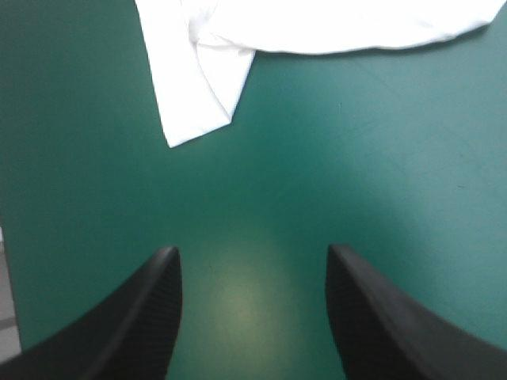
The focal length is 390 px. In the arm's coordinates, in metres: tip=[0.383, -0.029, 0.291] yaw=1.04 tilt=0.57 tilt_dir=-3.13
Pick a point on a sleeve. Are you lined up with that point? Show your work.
Sleeve: at (199, 87)
Where the gripper would land: (333, 235)
Error right in the image ≈ -0.118 m
Error up in the image ≈ 0.140 m
Image right, in the arm's axes = (cos(yaw), sin(yaw)) = (cos(1.04), sin(1.04)) = (0.506, 0.862)
Image up, in the arm's axes = (-sin(yaw), cos(yaw)) = (-0.862, 0.506)
Move = error right × image right + error up × image up = -0.118 × (0.506, 0.862) + 0.140 × (-0.862, 0.506) = (-0.180, -0.031) m
Target = tip + move = (0.383, -0.029) + (-0.180, -0.031) = (0.203, -0.060) m
Distance to move = √((-0.180)² + (-0.031)²) = 0.183 m
Lined up (within 0.02 m)? 0.183 ≥ 0.02, so no
